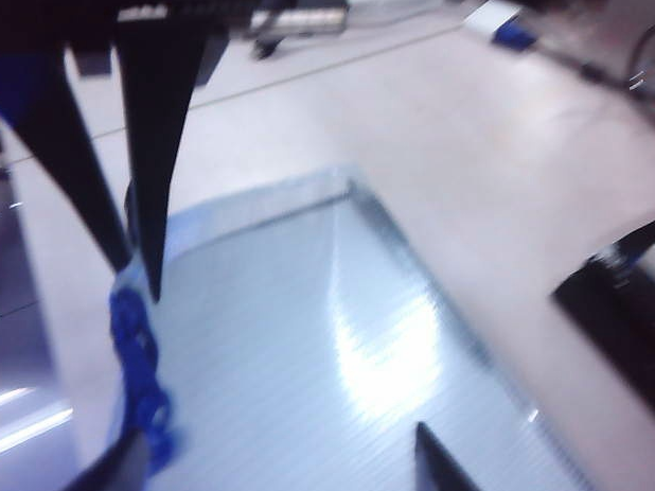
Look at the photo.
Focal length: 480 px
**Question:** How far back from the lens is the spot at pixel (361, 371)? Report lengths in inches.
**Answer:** About 12.4 inches

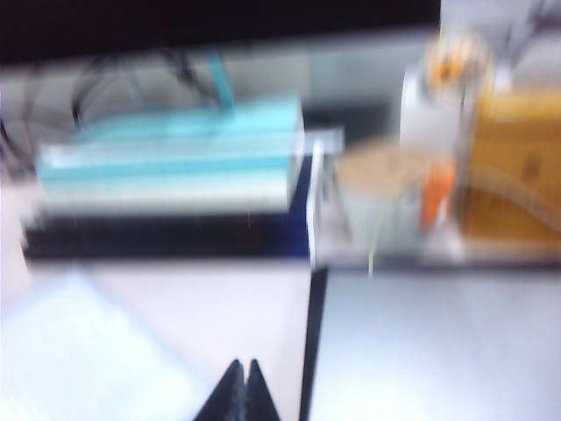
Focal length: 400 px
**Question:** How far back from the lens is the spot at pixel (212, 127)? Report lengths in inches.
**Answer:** About 17.3 inches

